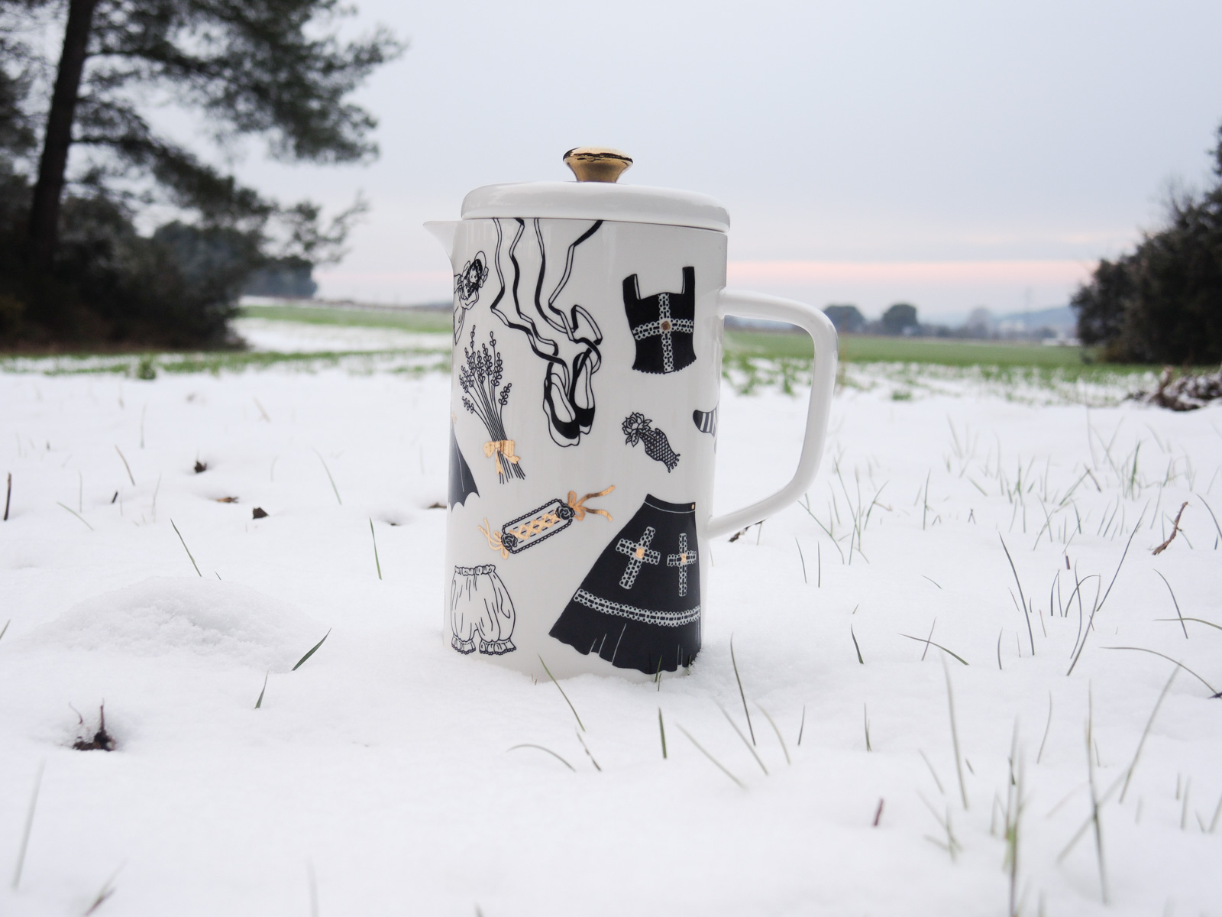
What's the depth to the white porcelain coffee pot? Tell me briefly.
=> It's roughly 39.3 centimeters from the lens.
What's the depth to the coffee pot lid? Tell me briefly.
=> It's roughly 38.2 centimeters from the lens.
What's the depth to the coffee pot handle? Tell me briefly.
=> It's roughly 43.1 centimeters from the lens.
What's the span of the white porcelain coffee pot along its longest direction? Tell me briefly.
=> My estimate is 20.4 centimeters.
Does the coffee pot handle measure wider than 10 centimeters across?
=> No.
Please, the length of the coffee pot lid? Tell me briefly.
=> Roughly 9.6 centimeters.
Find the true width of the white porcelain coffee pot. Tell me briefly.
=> 14.5 centimeters, roughly.
